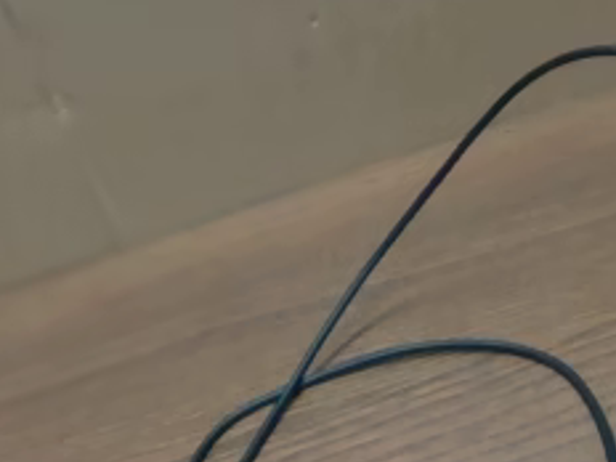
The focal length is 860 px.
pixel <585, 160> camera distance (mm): 533
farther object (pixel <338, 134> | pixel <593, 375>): pixel <338, 134>
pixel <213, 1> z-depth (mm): 584
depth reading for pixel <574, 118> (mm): 588
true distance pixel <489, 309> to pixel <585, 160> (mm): 151
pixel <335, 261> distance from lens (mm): 530
